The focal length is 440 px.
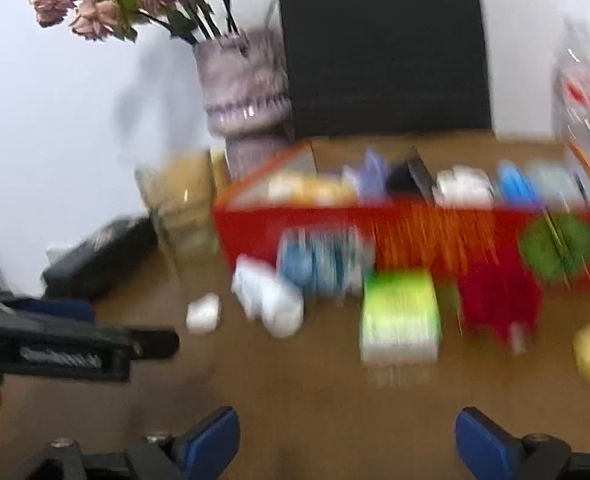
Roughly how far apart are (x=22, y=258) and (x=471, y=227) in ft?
4.819

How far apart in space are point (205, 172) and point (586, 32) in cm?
48.4

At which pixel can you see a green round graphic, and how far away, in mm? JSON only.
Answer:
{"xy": [555, 245], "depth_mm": 271}

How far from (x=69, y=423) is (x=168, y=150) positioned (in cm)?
65.3

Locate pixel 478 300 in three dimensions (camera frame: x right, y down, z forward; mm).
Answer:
(111, 35, 249)

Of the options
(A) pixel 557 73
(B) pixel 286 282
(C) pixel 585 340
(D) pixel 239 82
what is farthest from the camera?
(D) pixel 239 82

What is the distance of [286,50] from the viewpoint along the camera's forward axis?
533 millimetres

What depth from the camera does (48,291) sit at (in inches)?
17.01

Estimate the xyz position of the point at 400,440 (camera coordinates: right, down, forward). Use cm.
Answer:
(5.2, 10.1, 20.2)

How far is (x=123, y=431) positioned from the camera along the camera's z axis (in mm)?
248

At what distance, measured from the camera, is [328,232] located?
0.336 meters

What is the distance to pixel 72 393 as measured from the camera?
0.965ft

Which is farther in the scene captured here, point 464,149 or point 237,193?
point 464,149

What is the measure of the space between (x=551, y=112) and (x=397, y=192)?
29.7 centimetres

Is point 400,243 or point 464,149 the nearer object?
point 400,243

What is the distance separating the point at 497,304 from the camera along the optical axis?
0.245 meters

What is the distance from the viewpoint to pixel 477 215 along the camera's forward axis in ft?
0.939

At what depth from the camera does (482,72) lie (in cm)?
43.8
